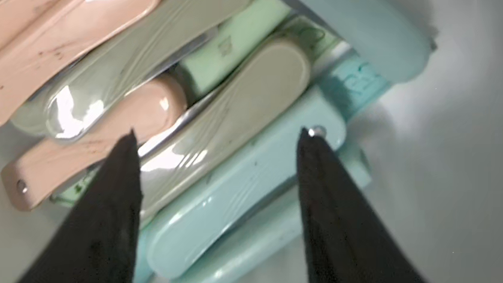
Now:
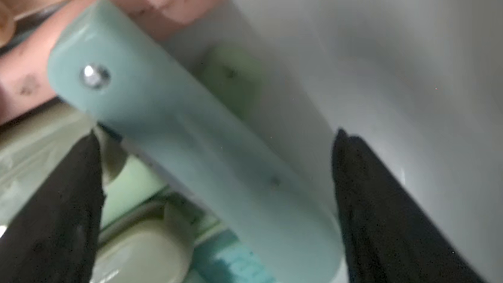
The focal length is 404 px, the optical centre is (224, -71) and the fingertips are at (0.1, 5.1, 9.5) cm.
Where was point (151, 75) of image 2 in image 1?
out of view
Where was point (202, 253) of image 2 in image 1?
[320, 74]
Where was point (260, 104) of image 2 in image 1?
out of view
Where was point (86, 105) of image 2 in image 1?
out of view
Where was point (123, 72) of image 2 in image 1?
out of view
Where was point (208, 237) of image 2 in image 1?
[323, 62]
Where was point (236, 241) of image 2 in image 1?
[346, 58]
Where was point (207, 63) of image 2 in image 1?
out of view
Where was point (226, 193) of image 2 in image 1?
out of view
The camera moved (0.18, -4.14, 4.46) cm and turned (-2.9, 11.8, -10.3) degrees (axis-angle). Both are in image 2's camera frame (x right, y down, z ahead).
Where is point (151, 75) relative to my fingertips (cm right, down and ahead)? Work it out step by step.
Match in image 1: out of view, so can't triangulate
Depth ≈ 8.9 cm
Right of the camera ≈ -1.6 cm
Down from the camera ≈ 3.0 cm
Offset = (right, down, depth) − fingertips = (-1.6, 3.0, 8.9) − (0.1, 5.1, 9.5) = (-1.7, -2.1, -0.6) cm
Between the fingers? no
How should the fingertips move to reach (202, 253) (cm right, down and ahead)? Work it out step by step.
Match in image 1: (320, 74)
Lens distortion: small
Without the rotation = (320, 74) rotated by (2.9, -11.8, 10.3) degrees = (210, 56)
Disparity in y = 56 − 253 = -197 px
Pixels from centre = 56 − (-71) = 127 px
Depth = (focal length × move down − pixels from centre × move ahead) ÷ disparity = (404 × (-4.14) − 127 × 4.46) ÷ (-197) = (-1672.56 − 566.42) ÷ (-197) = -2238.98 ÷ (-197) = 11.4 cm
Right of the camera ≈ -0.6 cm
Down from the camera ≈ 8.6 cm
Offset = (right, down, depth) − fingertips = (-0.6, 8.6, 11.4) − (0.1, 5.1, 9.5) = (-0.7, 3.5, 1.9) cm
Between the fingers? no
